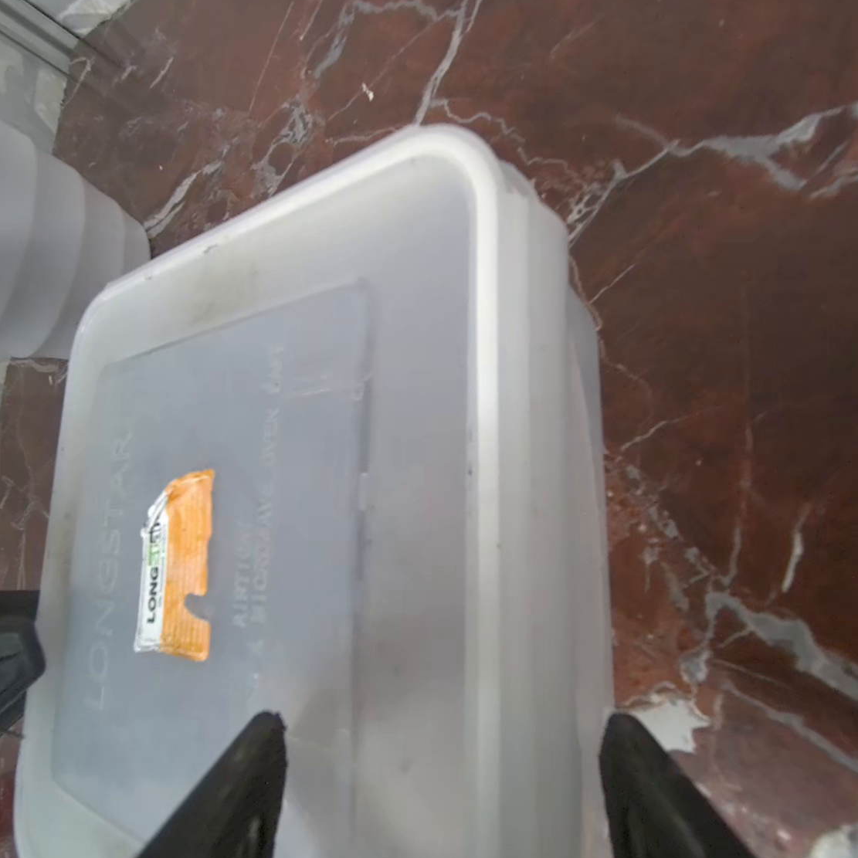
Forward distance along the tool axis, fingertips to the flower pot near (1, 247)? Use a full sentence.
Projected onto the approach axis, the distance from the fingertips to the flower pot near (1, 247) comes to 20.2 centimetres.
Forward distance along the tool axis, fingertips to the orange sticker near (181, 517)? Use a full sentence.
Projected onto the approach axis, the distance from the fingertips to the orange sticker near (181, 517) comes to 4.9 centimetres.
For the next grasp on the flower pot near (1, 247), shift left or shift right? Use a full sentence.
In this image, the flower pot near (1, 247) sits on the gripper's left.
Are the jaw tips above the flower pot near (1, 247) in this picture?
No.
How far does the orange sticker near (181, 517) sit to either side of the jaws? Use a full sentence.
Taken left-right from the claw, the orange sticker near (181, 517) is located 6.8 centimetres to the left.
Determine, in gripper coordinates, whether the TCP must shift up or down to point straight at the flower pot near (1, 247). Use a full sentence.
In the end effector's frame, the vertical direction toward the flower pot near (1, 247) is up.
